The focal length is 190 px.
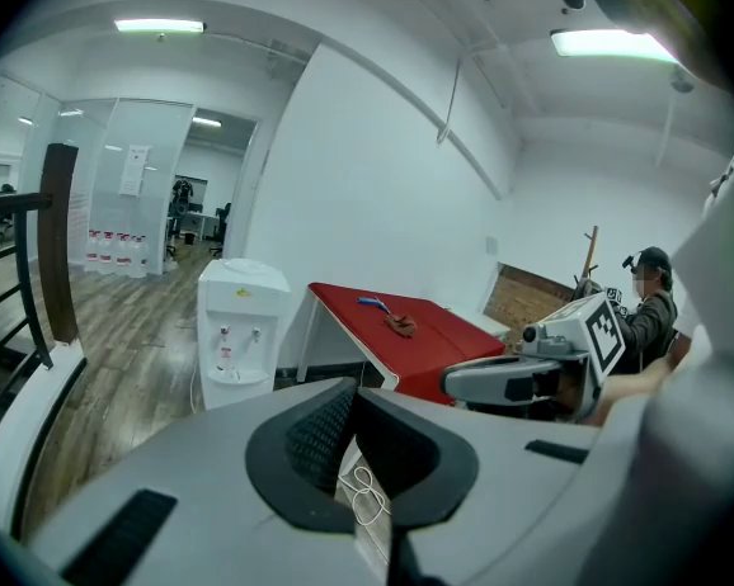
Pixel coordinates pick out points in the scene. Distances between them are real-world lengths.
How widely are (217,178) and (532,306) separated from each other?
22.181 feet

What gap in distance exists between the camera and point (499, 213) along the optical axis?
1.928m

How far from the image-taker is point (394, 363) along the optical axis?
0.578 meters

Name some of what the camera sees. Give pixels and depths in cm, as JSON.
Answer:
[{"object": "dispenser", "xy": [239, 332], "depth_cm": 57.3}]

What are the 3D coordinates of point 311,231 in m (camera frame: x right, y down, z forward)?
(-0.296, -0.337, 0.990)

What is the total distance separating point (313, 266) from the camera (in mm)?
1062

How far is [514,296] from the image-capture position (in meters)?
2.016

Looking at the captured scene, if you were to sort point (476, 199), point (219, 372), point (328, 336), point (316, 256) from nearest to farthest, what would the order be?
point (219, 372) → point (316, 256) → point (328, 336) → point (476, 199)

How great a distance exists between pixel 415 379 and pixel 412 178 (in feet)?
4.056

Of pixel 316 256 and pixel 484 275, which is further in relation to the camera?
pixel 484 275

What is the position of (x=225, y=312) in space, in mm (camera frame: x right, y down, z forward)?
(-446, 60, 515)

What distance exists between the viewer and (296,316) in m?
1.109

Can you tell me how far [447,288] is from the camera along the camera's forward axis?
5.837 feet

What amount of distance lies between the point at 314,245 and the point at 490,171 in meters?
1.876

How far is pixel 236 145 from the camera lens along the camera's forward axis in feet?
11.795

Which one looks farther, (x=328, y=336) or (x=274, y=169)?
(x=328, y=336)

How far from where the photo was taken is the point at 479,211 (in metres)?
1.703

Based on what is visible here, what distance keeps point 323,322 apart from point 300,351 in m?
0.260
